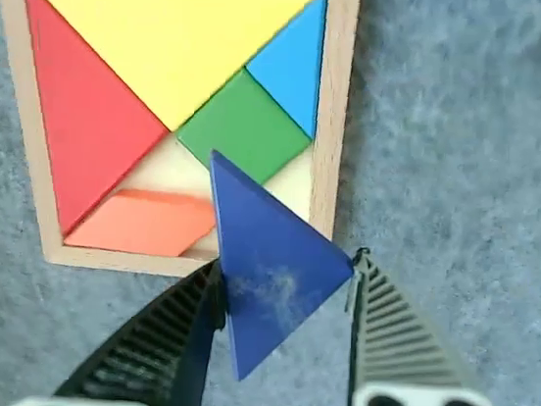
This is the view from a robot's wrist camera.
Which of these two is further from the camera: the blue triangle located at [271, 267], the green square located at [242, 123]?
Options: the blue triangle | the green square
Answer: the green square
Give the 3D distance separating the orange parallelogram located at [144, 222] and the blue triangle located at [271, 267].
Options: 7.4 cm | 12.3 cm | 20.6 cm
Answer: 7.4 cm
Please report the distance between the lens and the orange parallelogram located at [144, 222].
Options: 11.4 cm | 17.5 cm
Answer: 17.5 cm
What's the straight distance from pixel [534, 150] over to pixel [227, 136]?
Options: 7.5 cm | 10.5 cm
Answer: 10.5 cm
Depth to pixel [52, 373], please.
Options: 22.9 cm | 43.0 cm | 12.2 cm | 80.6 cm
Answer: 22.9 cm
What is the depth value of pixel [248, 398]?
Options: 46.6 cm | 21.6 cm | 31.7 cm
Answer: 21.6 cm
